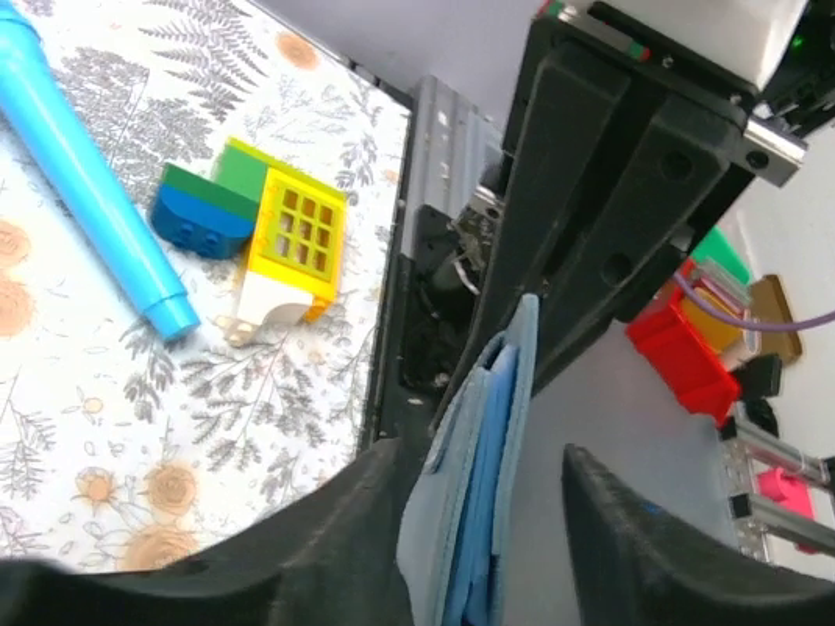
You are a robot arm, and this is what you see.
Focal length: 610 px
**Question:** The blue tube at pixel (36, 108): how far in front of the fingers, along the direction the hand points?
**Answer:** 0.269 m from the fingertips.

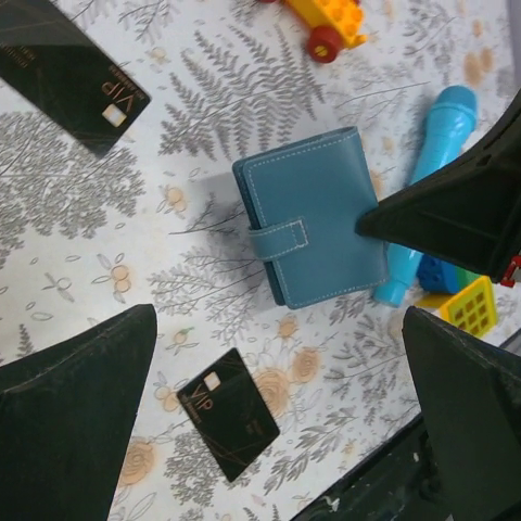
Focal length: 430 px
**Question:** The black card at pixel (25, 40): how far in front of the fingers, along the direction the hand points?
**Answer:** 0.154 m from the fingertips.

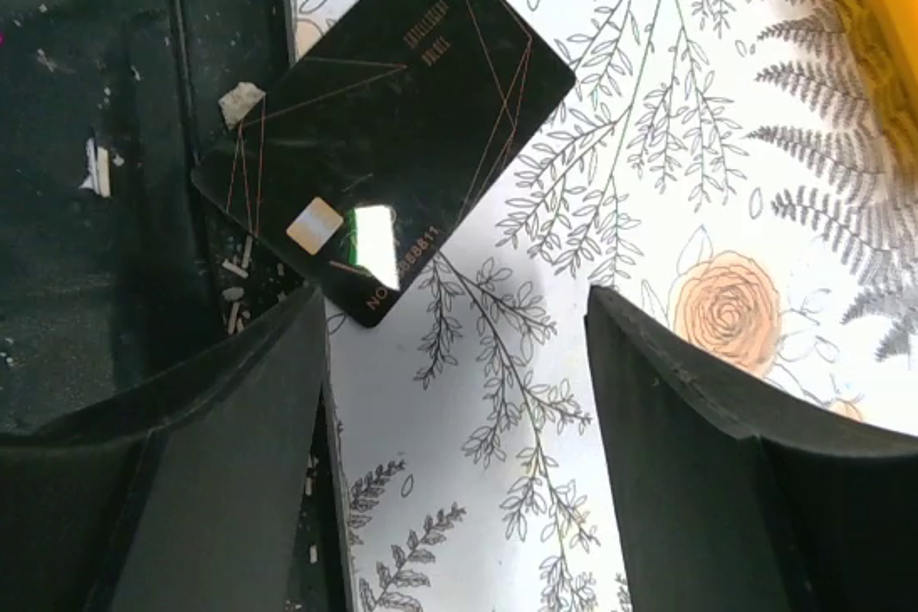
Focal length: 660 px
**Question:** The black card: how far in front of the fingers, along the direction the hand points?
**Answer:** 0.029 m from the fingertips.

